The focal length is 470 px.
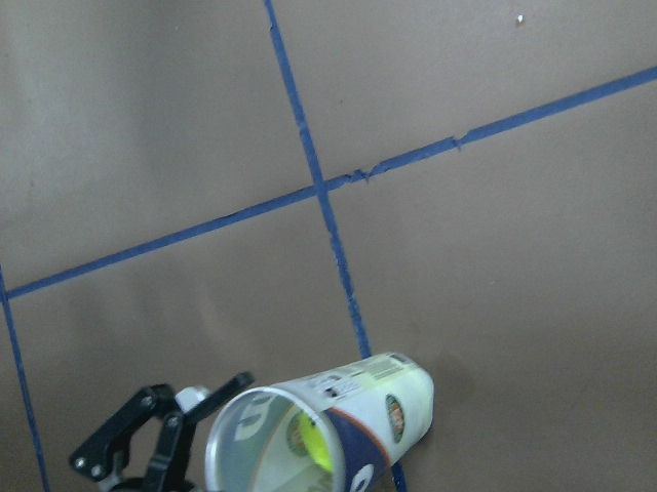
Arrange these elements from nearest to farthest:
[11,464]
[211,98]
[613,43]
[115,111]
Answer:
[613,43], [211,98], [115,111], [11,464]

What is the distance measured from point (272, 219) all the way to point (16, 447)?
41.2 cm

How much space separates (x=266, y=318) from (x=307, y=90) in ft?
0.72

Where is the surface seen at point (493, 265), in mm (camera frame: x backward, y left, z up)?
(-400, -138, -18)

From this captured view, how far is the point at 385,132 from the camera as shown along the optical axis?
1.391 feet

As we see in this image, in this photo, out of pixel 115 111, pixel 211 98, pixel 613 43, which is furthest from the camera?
pixel 115 111

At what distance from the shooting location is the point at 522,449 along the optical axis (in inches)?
15.55

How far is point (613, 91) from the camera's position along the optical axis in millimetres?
373

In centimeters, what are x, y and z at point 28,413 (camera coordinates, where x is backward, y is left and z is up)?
(-54.1, 34.5, -19.4)

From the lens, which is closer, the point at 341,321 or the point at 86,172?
the point at 341,321

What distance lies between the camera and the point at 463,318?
40.7 centimetres

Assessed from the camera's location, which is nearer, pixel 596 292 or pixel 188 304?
pixel 596 292

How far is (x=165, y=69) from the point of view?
486mm

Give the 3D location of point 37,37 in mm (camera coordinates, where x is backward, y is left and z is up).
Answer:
(-532, 329, 234)

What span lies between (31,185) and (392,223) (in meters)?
0.41

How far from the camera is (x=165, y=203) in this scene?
1.600ft

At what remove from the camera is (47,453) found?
1.754ft

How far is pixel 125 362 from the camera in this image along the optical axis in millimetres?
503

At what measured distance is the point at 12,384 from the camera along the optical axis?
0.55 meters

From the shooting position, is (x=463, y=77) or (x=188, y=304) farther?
(x=188, y=304)

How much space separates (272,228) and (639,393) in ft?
1.10

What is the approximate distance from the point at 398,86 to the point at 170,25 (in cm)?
24.7

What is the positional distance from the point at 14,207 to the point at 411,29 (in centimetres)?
47.4
